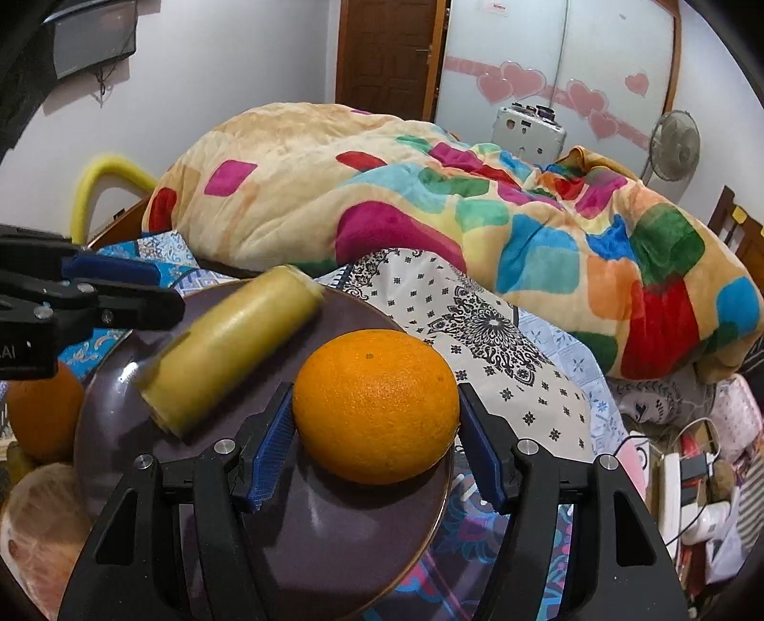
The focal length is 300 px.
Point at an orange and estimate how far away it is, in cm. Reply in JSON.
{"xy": [375, 401], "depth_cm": 8.7}
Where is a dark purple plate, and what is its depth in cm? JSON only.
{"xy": [333, 544], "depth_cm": 9.1}
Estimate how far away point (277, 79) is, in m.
1.44
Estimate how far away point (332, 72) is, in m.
1.89
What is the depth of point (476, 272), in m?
0.33
